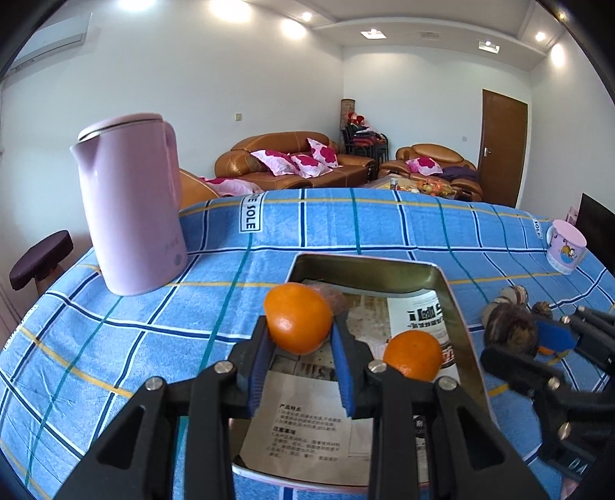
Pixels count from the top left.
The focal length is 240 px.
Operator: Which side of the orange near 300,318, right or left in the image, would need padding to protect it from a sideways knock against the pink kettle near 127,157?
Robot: Left.
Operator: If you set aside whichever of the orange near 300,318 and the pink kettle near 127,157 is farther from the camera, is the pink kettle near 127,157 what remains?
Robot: No.
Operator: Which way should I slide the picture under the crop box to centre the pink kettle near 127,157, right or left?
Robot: Right.
